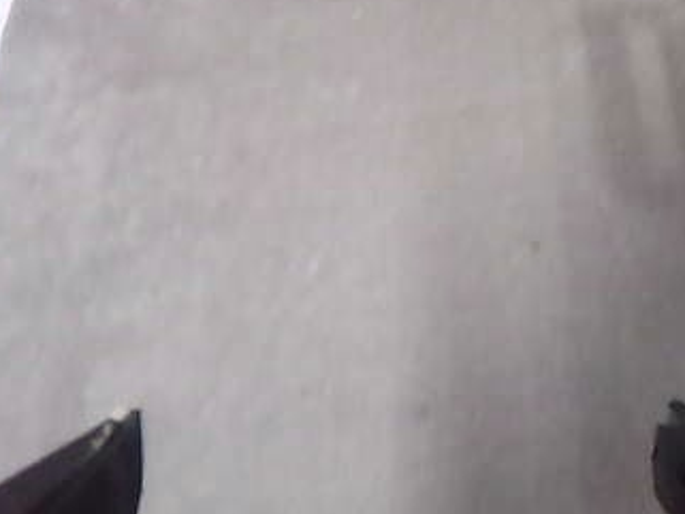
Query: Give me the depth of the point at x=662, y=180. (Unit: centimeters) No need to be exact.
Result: Approximately 46 cm
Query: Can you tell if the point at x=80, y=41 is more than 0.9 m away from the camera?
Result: No
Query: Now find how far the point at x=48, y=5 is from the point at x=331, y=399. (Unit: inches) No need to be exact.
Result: Approximately 15 in
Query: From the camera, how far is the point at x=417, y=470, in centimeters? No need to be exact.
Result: Approximately 43 cm
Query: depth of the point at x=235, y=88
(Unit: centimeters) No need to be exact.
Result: Approximately 58 cm
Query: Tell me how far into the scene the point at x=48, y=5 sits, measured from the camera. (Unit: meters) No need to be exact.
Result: Approximately 0.68 m
